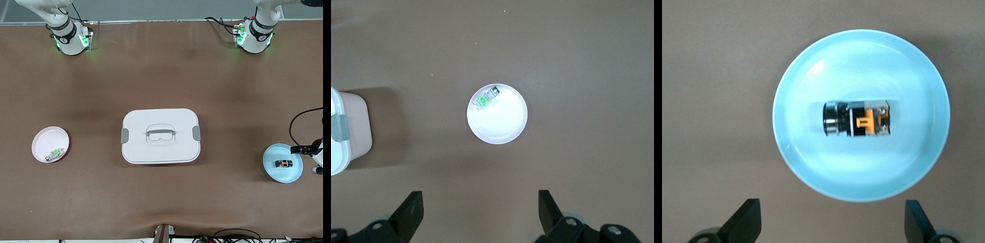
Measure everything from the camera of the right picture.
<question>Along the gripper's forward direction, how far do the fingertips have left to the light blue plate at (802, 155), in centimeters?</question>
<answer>11.5 cm</answer>
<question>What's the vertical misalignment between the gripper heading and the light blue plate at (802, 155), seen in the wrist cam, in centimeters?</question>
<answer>up by 1.3 cm</answer>
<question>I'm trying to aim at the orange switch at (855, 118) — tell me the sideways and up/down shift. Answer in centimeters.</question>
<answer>right by 1.8 cm; up by 5.7 cm</answer>
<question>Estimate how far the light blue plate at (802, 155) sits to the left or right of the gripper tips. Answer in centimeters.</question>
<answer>left by 4.2 cm</answer>
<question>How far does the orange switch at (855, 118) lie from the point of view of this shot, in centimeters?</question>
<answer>23.8 cm</answer>
